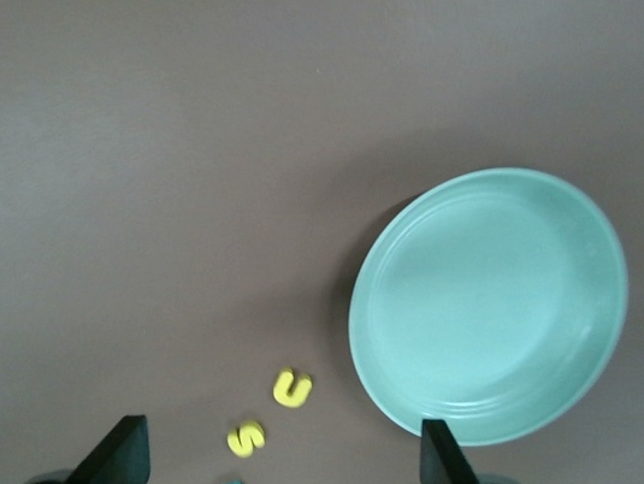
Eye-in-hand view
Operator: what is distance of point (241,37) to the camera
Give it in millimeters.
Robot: about 284 mm
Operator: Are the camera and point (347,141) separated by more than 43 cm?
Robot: no
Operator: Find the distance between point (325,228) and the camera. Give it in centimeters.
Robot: about 31.3 cm
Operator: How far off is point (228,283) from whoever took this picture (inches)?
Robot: about 12.3 in
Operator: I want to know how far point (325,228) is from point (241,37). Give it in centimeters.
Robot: about 12.8 cm
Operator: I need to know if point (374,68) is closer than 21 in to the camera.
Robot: yes
